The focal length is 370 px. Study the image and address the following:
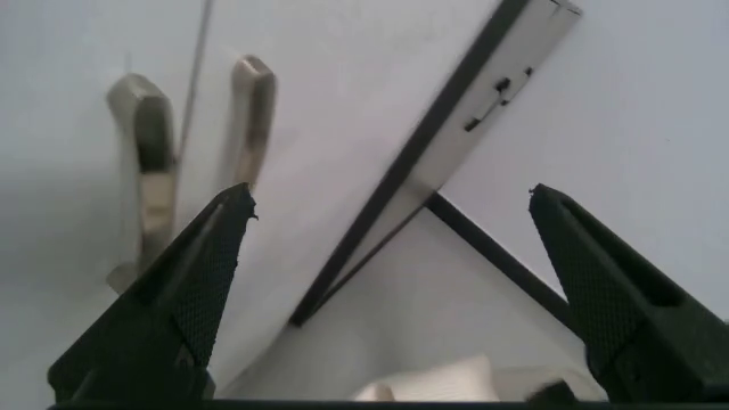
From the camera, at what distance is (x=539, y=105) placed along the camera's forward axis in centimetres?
85.7

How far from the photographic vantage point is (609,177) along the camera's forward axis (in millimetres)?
828

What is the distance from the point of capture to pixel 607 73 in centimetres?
76.3

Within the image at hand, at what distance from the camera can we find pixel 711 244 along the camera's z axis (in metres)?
0.775

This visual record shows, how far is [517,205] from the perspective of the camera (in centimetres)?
98.6

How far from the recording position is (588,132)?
0.825 metres

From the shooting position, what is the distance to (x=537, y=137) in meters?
0.886

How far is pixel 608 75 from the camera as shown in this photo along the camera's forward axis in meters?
0.763
